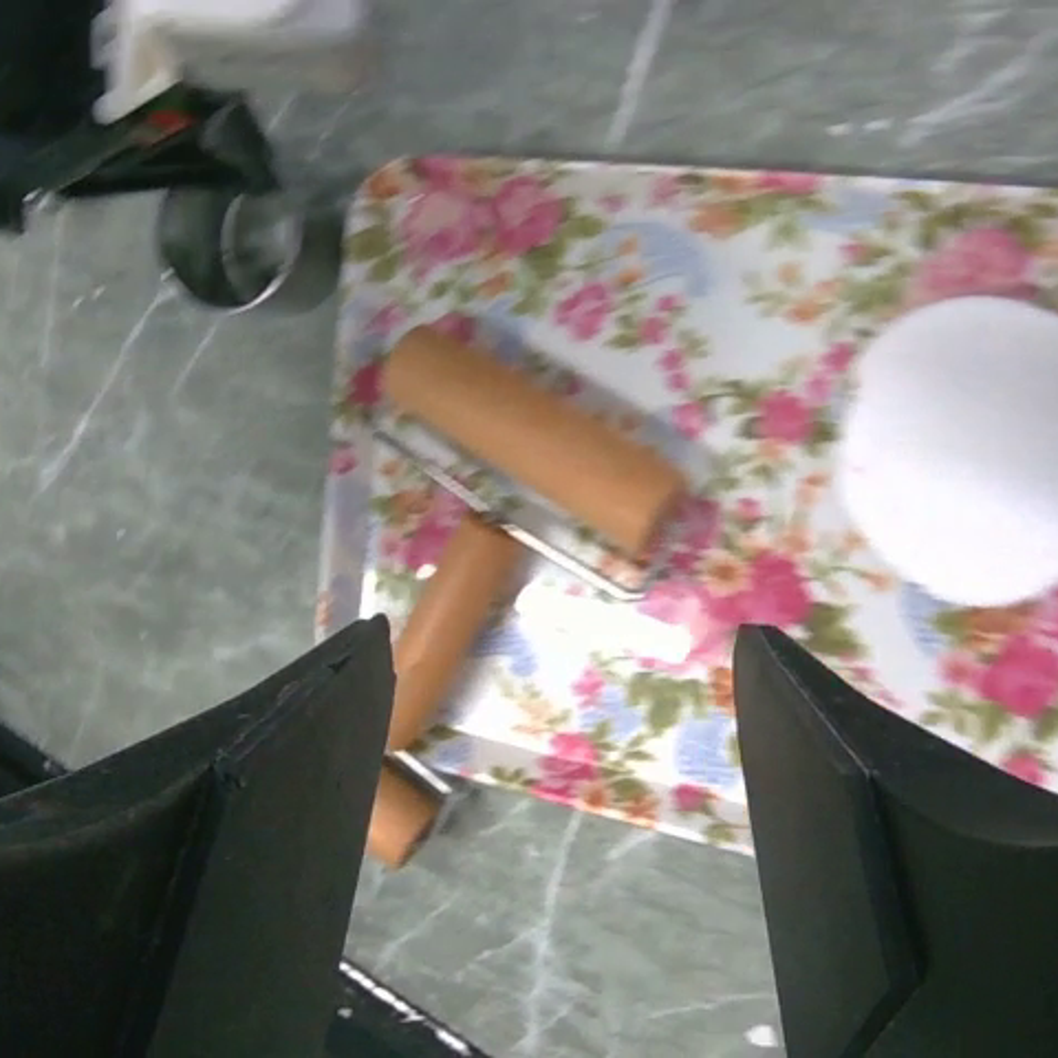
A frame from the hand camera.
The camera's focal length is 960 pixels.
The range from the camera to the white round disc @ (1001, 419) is 0.277 m.
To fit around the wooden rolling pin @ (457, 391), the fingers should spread 0.030 m.
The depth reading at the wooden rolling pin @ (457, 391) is 0.310 m.
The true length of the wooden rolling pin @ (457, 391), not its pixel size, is 0.107 m.
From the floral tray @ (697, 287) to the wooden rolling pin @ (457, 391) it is 0.085 m.
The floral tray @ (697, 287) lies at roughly 0.310 m from the camera.
